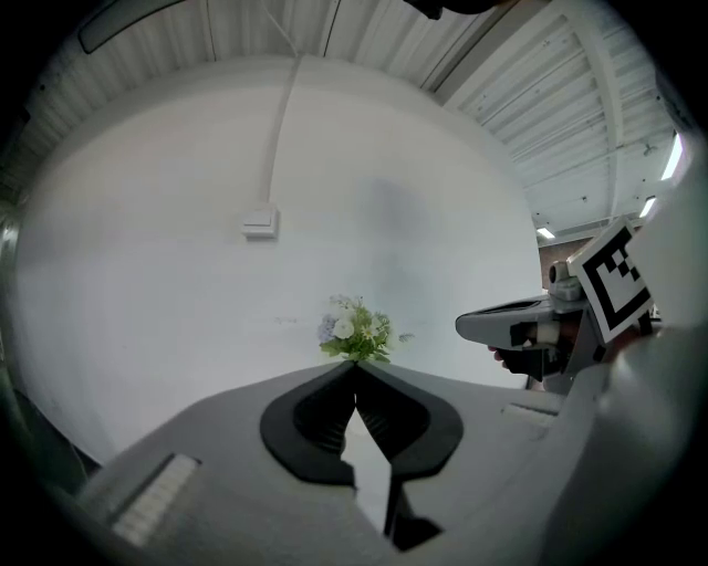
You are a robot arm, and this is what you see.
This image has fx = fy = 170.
> camera to the point at (349, 155) distance pls
Around 0.508 m.
> camera to the point at (472, 165) distance pls
Around 0.741 m.
> camera to the point at (465, 368) distance pls
Around 0.590 m.
> camera to the point at (478, 276) distance pls
Around 0.650 m.
> camera to the point at (214, 342) distance pls
Around 0.355 m.
